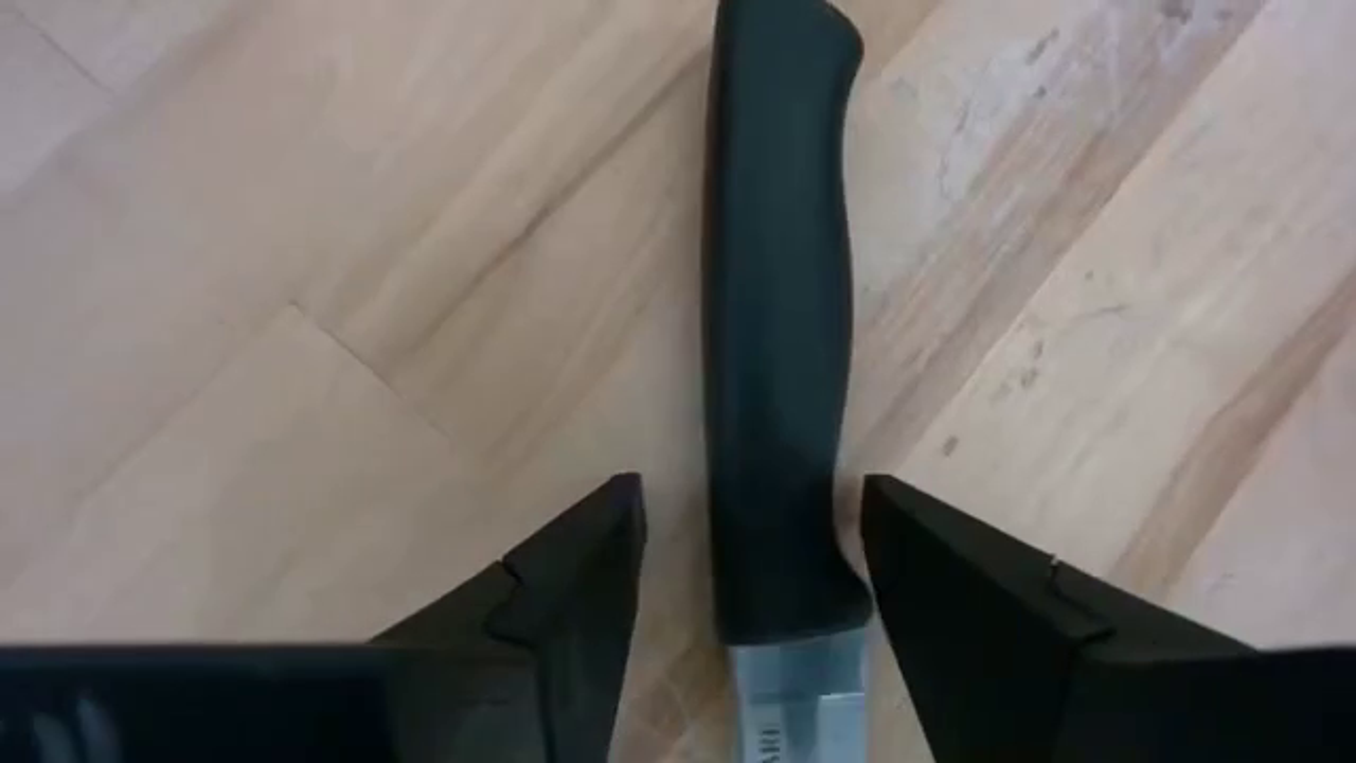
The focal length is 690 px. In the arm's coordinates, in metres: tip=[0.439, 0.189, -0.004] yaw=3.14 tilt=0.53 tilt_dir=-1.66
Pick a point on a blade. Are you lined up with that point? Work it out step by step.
Blade: at (801, 711)
Going straight down, the gripper lands at: (746, 501)
Offset right in the picture ≈ 0.006 m
Offset up in the picture ≈ -0.029 m
Picture right, in the arm's axes = (cos(yaw), sin(yaw)) = (cos(3.14), sin(3.14)) = (-1.000, 0.002)
Picture up, in the arm's axes = (-sin(yaw), cos(yaw)) = (-0.002, -1.000)
Move = offset right × picture right + offset up × picture up = 0.006 × (-1.000, 0.002) + (-0.029) × (-0.002, -1.000) = (-0.006, 0.029) m
New position = tip + move = (0.439, 0.189) + (-0.006, 0.029) = (0.433, 0.218) m
Length of the move = √((-0.006)² + 0.029²) = 0.030 m
Lined up (within 0.02 m)? 0.030 ≥ 0.02, so no
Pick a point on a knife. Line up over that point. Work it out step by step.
Knife: at (782, 318)
Going straight down, the gripper lands at: (746, 501)
Offset right in the picture ≈ 0.002 m
Offset up in the picture ≈ 0.025 m
Picture right, in the arm's axes = (cos(yaw), sin(yaw)) = (cos(3.14), sin(3.14)) = (-1.000, 0.002)
Picture up, in the arm's axes = (-sin(yaw), cos(yaw)) = (-0.002, -1.000)
Move = offset right × picture right + offset up × picture up = 0.002 × (-1.000, 0.002) + 0.025 × (-0.002, -1.000) = (-0.002, -0.025) m
New position = tip + move = (0.439, 0.189) + (-0.002, -0.025) = (0.437, 0.164) m
Length of the move = √((-0.002)² + (-0.025)²) = 0.025 m
Lined up already (within 0.02 m)? 0.025 ≥ 0.02, so no
